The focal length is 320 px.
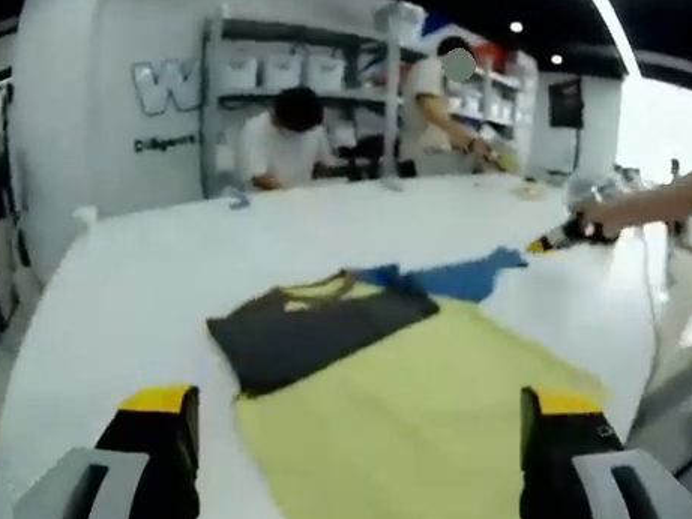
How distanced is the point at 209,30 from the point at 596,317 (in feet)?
9.85

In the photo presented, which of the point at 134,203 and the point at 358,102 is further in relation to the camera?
the point at 358,102

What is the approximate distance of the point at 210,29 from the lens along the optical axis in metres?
1.99

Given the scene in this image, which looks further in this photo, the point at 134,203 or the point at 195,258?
the point at 134,203

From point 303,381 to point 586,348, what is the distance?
0.39 m

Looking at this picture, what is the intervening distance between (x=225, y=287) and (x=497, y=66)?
16.633ft

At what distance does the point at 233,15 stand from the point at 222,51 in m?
0.60

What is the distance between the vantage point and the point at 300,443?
0.815ft

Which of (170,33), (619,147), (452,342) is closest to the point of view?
(452,342)

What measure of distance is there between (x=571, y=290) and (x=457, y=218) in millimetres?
460

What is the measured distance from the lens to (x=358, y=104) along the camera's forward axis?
2924 millimetres

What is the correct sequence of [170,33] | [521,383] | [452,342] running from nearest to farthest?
[521,383]
[452,342]
[170,33]

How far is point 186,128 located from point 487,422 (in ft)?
9.00

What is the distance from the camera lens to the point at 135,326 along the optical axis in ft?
1.25

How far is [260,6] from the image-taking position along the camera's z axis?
2.12 meters

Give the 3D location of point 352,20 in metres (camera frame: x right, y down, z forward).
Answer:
(0.037, -2.465, 2.627)

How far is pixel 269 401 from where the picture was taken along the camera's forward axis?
291mm

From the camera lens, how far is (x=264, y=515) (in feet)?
0.59

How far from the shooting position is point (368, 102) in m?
2.94

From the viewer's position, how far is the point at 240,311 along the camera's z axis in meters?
0.43

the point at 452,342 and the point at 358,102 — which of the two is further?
the point at 358,102

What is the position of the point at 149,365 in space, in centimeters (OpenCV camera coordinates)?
(-23.7, 12.8, 31.8)

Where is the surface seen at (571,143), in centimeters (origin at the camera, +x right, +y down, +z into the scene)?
(367.1, -188.8, 402.3)
